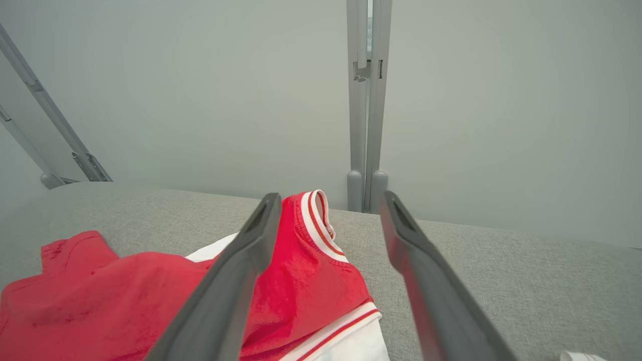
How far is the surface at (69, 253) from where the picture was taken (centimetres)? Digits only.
29.3
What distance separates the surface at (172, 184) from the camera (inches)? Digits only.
31.7
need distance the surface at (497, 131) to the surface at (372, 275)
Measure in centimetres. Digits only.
39.1
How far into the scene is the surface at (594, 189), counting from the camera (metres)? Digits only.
0.455
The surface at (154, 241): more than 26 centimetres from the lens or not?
yes
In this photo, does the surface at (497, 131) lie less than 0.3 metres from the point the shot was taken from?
no
